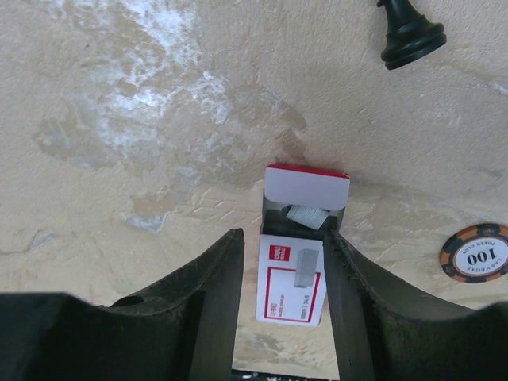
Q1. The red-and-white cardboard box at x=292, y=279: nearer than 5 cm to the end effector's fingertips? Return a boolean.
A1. True

